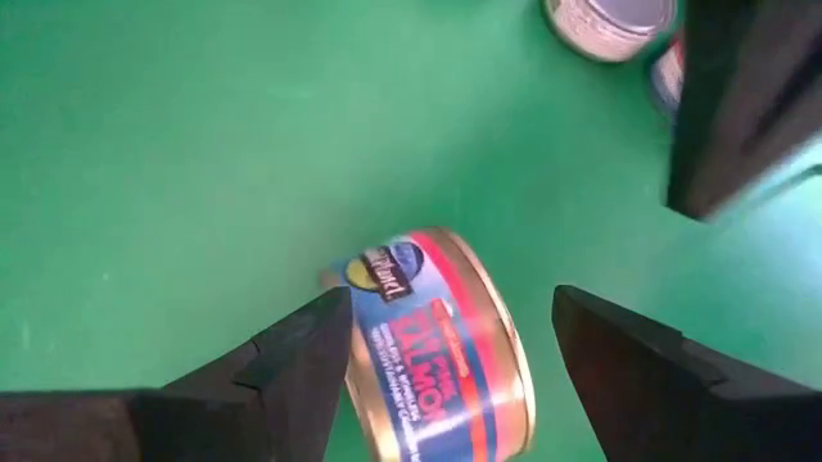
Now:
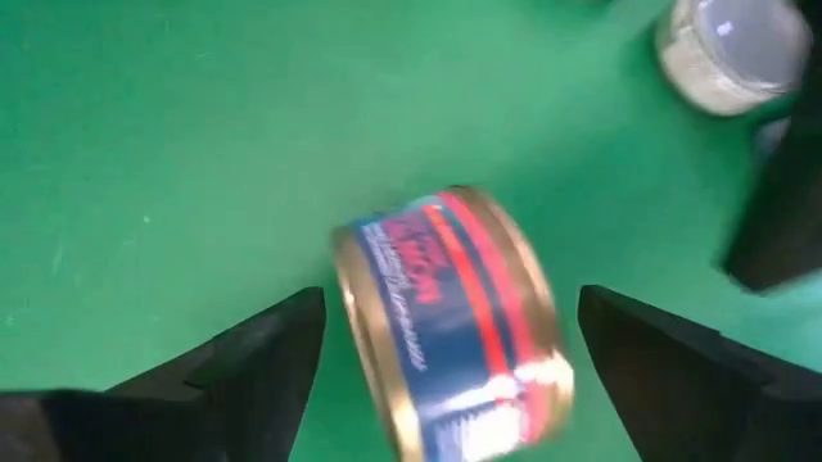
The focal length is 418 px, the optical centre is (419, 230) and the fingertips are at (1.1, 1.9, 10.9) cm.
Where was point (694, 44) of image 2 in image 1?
[579, 2]
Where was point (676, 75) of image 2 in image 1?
[569, 32]
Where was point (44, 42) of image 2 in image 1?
out of view
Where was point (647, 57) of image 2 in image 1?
[542, 20]
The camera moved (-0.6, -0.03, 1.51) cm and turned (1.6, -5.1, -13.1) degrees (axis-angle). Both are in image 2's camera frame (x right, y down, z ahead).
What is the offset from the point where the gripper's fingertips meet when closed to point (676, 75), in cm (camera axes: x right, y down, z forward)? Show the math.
In image 1: (569, 32)
Lens distortion: small
Without the rotation = (569, 32) rotated by (-1.6, 5.1, 13.1) degrees = (652, 83)
Disparity in x = 652 − 676 = -24 px
Pixels from centre = 652 − 419 = 233 px
Depth = (focal length × move right − pixels from centre × move ahead) ÷ disparity = (418 × (-0.6) − 233 × 1.51) ÷ (-24) = (-250.8 − 351.83) ÷ (-24) = -602.63 ÷ (-24) = 25.1 cm
Right of the camera ≈ 15.6 cm
Down from the camera ≈ -9.5 cm
Offset = (right, down, depth) − fingertips = (15.6, -9.5, 25.1) − (1.1, 1.9, 10.9) = (14.5, -11.4, 14.2) cm
Between the fingers? no
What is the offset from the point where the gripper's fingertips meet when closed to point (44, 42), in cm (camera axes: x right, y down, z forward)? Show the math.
In image 1: out of view, so can't triangulate
Estimated depth ≈ 16.3 cm
Right of the camera ≈ -14.8 cm
Down from the camera ≈ -7.4 cm
Offset = (right, down, depth) − fingertips = (-14.8, -7.4, 16.3) − (1.1, 1.9, 10.9) = (-15.9, -9.3, 5.4) cm
Between the fingers? no
